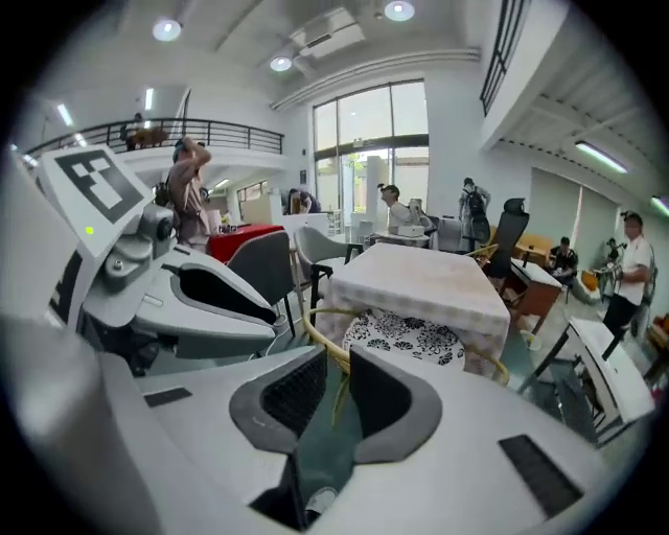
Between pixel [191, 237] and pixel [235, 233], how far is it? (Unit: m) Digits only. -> 0.36
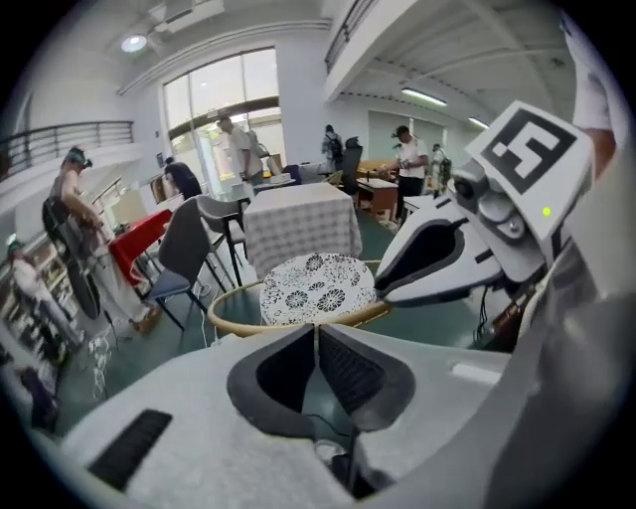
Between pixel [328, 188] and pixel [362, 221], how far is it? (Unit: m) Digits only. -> 1.21
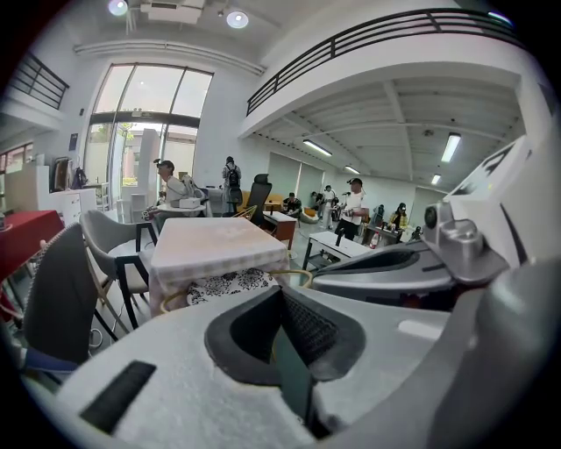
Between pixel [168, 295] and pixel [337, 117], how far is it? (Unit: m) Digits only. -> 3.49
